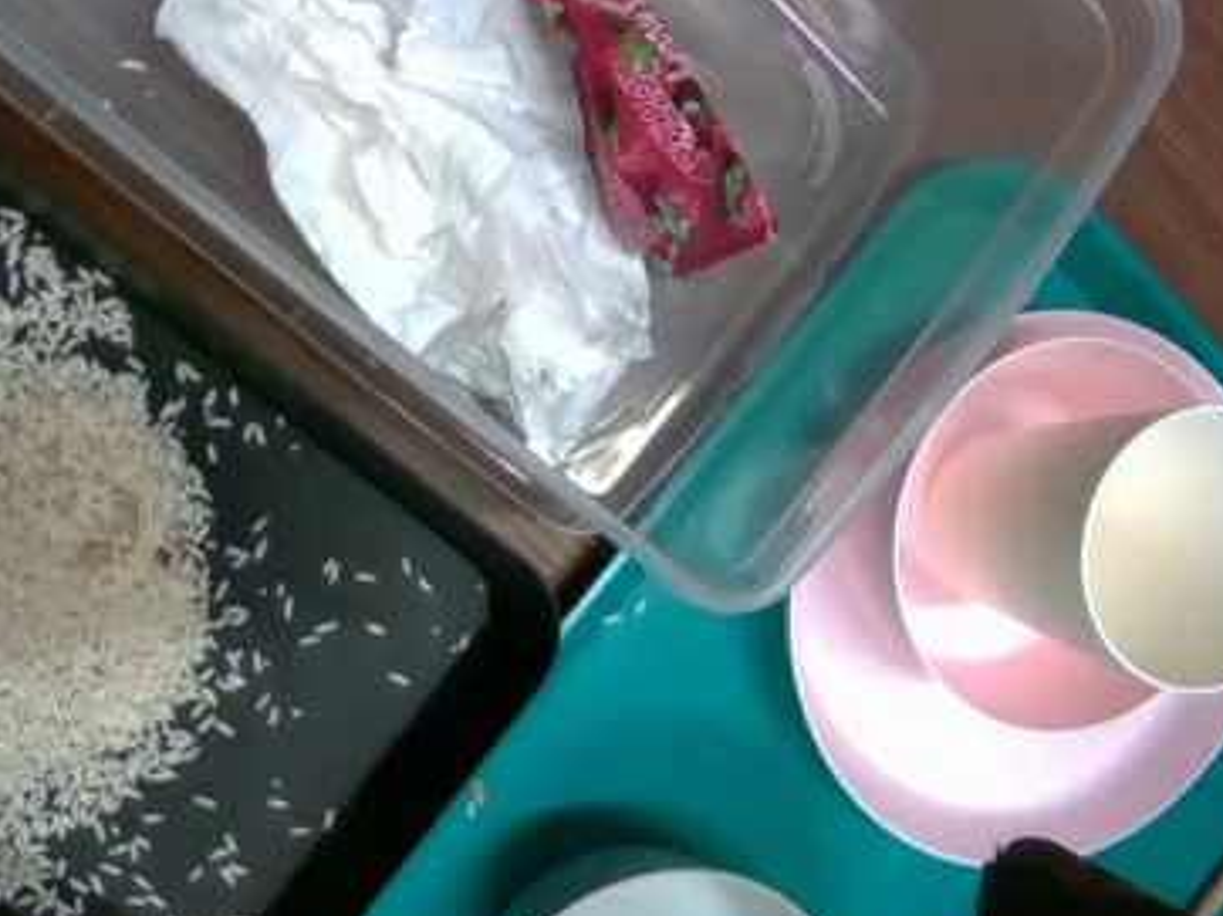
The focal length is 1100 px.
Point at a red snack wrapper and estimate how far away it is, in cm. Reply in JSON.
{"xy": [677, 187], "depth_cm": 28.8}
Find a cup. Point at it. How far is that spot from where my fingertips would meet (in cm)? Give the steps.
Where the fingertips would meet: pixel (448, 881), depth ≈ 9.5 cm
Cup: pixel (1204, 559), depth ≈ 30.0 cm
Forward = object depth - fingertip depth = 30.0 - 9.5 = 20.5 cm
Right of the fingertips ≈ 20.7 cm
Down from the fingertips ≈ -1.5 cm
Total distance = √(forward² + right² + down²) = √(20.5² + 20.7² + (-1.5)²) = 29.2 cm
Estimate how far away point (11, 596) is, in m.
0.311
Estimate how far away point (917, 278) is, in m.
0.299
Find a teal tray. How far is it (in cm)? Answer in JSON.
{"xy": [653, 748], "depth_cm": 36.0}
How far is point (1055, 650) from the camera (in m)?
0.362
